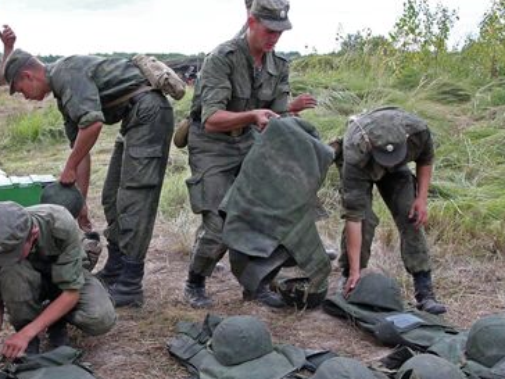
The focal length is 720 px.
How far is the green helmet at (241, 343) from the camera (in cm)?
376.8
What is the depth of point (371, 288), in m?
4.527
